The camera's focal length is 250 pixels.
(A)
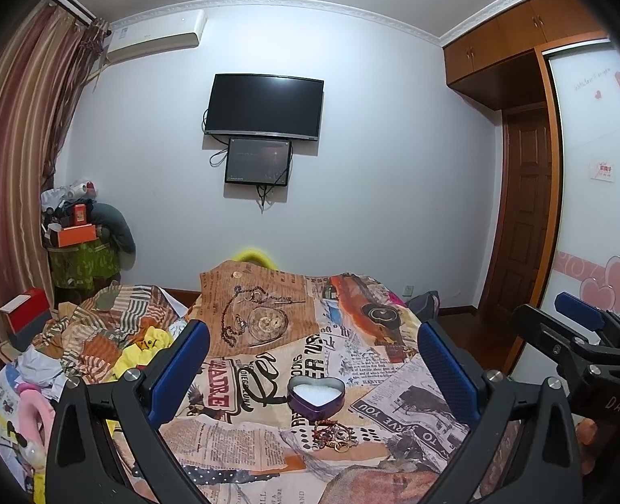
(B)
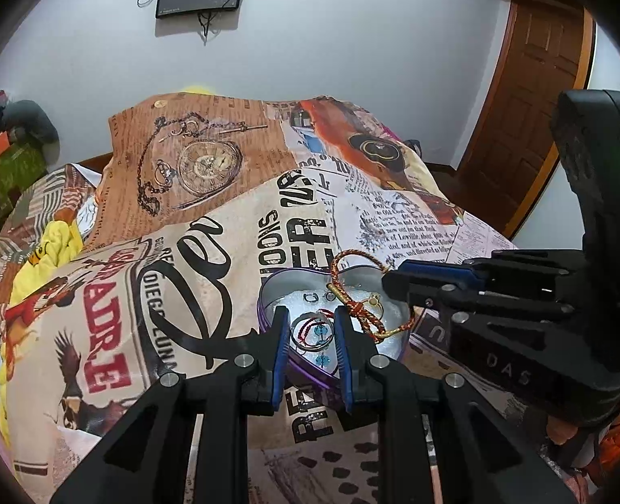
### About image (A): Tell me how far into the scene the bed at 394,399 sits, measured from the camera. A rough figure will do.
15 inches.

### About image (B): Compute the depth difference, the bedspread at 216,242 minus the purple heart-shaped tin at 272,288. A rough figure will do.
3 inches.

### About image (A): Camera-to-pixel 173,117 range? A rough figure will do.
52 inches.

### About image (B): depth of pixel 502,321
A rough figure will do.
3 inches.

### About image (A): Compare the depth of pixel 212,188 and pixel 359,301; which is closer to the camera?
Pixel 359,301.

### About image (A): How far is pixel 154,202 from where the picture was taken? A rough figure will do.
57 inches.

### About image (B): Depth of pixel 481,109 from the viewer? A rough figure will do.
56 inches.

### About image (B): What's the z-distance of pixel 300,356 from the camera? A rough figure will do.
5 inches.

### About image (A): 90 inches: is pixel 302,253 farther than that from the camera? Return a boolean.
False

